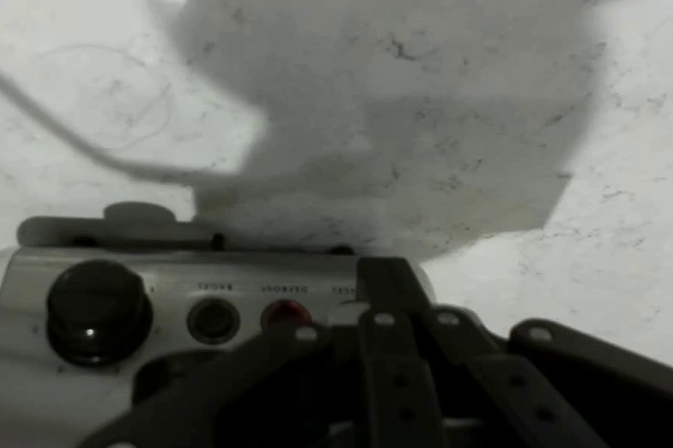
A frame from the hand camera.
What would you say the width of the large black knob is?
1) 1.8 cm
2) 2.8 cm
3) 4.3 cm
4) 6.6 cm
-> 2
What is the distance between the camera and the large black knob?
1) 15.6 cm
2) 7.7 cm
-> 1
